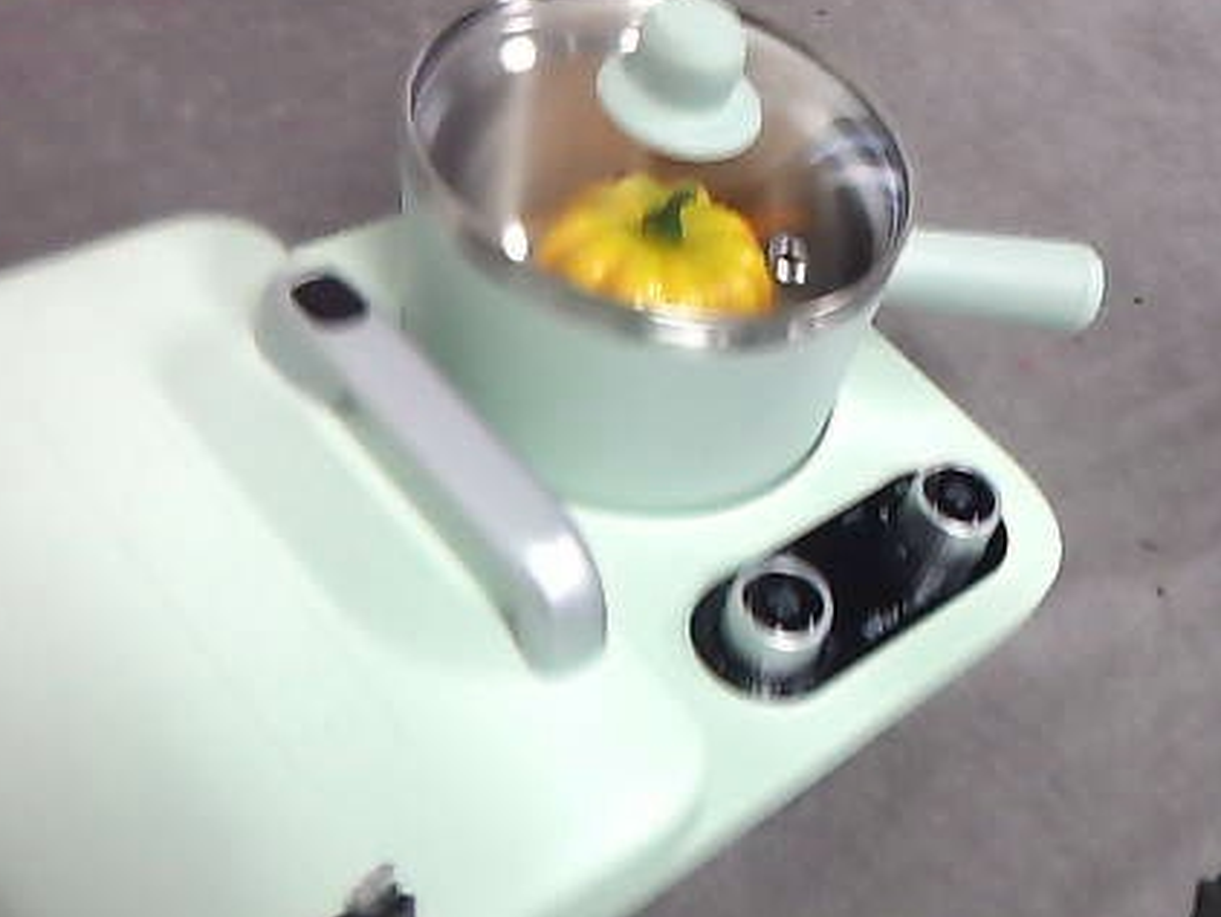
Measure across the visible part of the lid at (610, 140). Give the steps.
Actual span ≈ 15.4 cm
Edges: (415, 64), (895, 251)
Span in pixels = √((895 − 415)² + (251 − 64)²) = 515 px
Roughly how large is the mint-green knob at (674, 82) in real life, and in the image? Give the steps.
Actual span ≈ 4.4 cm
Edges: (599, 99), (744, 68)
Span in pixels = √((744 − 599)² + (99 − 68)²) = 148 px
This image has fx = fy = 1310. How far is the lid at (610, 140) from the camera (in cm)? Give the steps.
Distance = focal length × actual span / span in pixels = 1310 × 15.4 / 515 = 39.2 cm
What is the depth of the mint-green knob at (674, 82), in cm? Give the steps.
Distance = focal length × actual span / span in pixels = 1310 × 4.4 / 148 = 38.9 cm
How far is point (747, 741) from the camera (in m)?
0.40
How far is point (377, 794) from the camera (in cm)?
32.5
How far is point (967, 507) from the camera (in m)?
0.45
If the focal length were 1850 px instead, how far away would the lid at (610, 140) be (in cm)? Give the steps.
Distance = focal length × actual span / span in pixels = 1850 × 15.4 / 515 = 55.3 cm
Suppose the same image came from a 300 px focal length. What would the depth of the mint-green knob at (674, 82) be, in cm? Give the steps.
Distance = focal length × actual span / span in pixels = 300 × 4.4 / 148 = 8.9 cm
